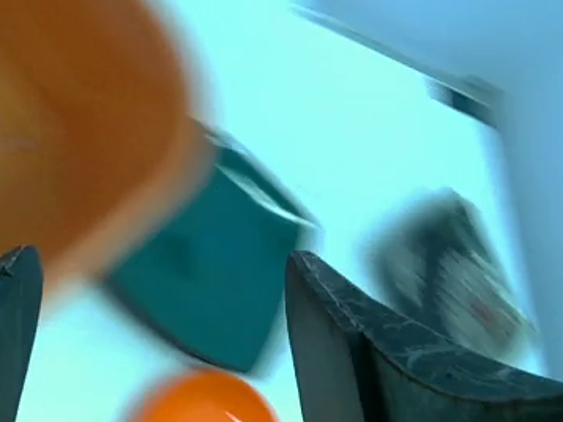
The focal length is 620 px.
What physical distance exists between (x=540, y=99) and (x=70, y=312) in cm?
79.1

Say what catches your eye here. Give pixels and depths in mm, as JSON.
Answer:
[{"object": "orange plastic bin", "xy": [54, 46], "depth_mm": 382}, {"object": "teal plate", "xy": [210, 266], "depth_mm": 511}]

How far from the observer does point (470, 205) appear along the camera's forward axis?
0.847 metres

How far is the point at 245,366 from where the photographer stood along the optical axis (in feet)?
1.643

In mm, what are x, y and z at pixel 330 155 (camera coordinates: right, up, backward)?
(51, 61, -683)

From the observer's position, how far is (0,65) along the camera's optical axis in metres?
0.409

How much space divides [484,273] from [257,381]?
389 millimetres

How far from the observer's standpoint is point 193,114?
338 millimetres

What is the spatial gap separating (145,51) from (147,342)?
225 millimetres

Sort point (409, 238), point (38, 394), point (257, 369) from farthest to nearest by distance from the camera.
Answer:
point (409, 238) → point (257, 369) → point (38, 394)

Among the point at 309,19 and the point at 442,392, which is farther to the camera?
the point at 309,19

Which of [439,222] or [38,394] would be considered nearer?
[38,394]

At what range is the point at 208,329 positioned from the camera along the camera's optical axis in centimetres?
48.6

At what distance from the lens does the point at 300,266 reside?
0.135 metres

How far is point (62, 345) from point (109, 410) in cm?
5.7

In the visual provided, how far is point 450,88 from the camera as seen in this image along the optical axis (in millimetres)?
914

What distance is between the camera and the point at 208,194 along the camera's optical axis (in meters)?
0.538

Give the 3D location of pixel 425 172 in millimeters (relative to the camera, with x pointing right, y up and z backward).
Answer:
(174, 48, -800)
